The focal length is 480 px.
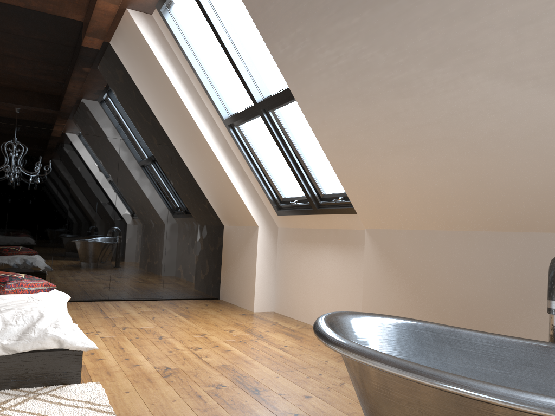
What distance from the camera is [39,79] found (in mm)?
5584

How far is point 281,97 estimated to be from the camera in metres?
4.10

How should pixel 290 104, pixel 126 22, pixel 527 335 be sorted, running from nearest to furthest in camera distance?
pixel 527 335, pixel 290 104, pixel 126 22

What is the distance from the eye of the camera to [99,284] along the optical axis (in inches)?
230

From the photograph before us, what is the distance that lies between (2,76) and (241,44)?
3017 millimetres

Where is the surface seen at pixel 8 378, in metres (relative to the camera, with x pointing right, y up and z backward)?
(-1.44, -0.91, -2.58)

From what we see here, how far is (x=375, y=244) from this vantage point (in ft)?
12.3

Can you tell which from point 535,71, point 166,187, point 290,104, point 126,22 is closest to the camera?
point 535,71

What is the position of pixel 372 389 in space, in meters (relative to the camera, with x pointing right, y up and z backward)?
(0.31, -0.60, -1.59)

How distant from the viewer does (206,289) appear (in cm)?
647

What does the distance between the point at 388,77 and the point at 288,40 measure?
854 millimetres

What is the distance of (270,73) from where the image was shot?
416cm

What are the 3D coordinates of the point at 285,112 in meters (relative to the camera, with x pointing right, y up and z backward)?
(0.08, 0.86, -4.34)

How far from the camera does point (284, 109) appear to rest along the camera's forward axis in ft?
14.2

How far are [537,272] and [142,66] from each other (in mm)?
4653

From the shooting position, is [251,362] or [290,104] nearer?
[251,362]

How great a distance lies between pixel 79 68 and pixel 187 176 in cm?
183

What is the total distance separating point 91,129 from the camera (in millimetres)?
5836

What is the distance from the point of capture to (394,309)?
11.6 feet

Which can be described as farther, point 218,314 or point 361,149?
point 218,314

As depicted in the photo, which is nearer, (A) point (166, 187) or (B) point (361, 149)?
(B) point (361, 149)

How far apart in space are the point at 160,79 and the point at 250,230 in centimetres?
203

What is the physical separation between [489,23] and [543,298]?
4.71ft
